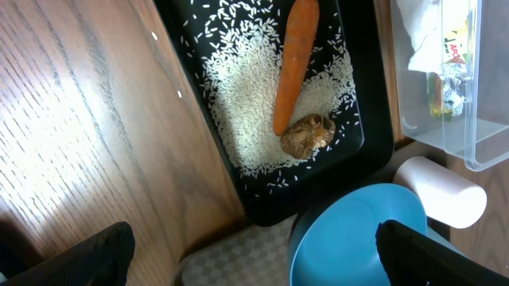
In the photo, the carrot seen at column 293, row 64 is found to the right of the gripper.
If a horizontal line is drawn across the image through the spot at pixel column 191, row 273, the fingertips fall above it.
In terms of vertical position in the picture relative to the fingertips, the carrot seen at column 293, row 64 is further up.
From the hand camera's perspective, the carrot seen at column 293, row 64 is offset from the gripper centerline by 32 millimeters up.
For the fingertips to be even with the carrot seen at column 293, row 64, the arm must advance 184 millimeters.
